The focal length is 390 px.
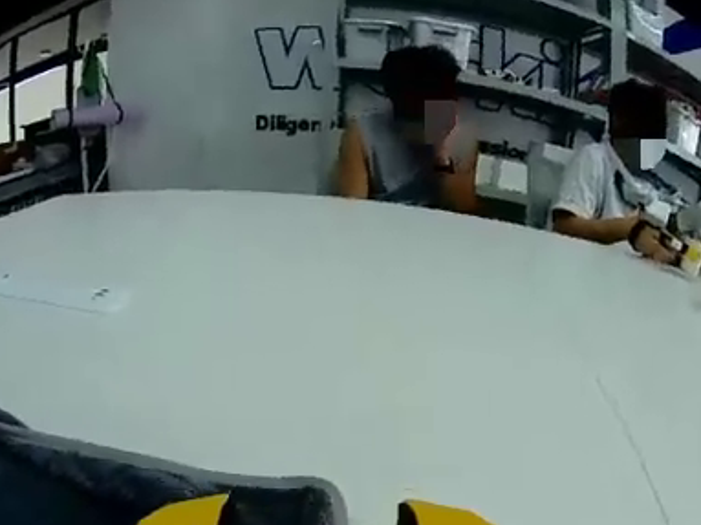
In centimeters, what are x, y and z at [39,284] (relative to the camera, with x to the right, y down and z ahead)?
(-38.1, 1.2, 36.3)

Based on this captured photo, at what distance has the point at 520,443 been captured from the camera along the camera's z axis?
207mm

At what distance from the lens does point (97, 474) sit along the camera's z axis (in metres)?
0.131

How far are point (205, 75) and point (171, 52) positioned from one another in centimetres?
38.8

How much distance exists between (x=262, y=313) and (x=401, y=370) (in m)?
0.137

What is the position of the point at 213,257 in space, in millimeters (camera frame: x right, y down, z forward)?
(-172, -10, 465)

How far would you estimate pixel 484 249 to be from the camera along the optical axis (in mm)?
583

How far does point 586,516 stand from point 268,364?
0.235 m

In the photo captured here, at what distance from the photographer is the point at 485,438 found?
0.211 meters

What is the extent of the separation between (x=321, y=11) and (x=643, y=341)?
3006 millimetres

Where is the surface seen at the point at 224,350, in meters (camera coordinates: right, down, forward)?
(-0.096, 0.066, 0.278)

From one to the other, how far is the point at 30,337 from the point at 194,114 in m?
2.901

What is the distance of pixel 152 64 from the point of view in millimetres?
2526

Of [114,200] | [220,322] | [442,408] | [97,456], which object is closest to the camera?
[97,456]

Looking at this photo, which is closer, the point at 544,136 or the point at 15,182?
the point at 15,182

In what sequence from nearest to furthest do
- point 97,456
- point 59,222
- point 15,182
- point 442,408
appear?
point 97,456 < point 442,408 < point 59,222 < point 15,182

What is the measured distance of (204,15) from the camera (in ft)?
8.007

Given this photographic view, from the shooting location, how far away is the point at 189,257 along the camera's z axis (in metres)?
0.459

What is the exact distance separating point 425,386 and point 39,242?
658 millimetres

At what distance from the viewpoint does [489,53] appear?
2214 mm

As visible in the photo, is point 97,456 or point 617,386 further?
point 617,386

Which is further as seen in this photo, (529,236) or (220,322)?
(529,236)

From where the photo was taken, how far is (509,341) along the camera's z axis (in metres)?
0.326
